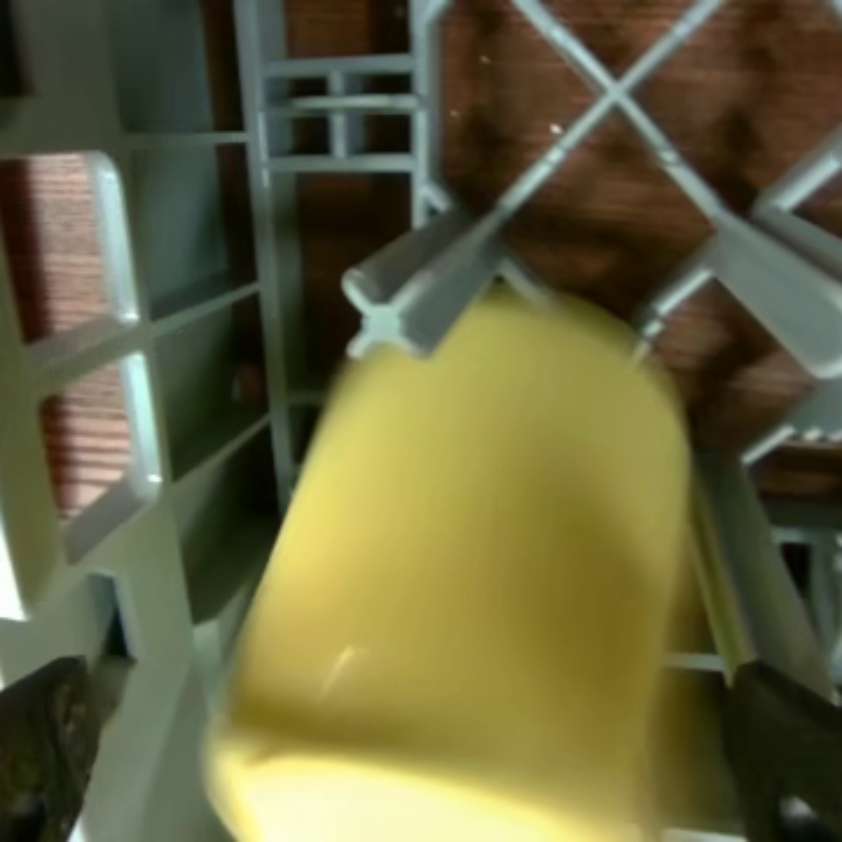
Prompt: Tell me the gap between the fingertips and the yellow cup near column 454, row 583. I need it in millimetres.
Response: 19 millimetres.

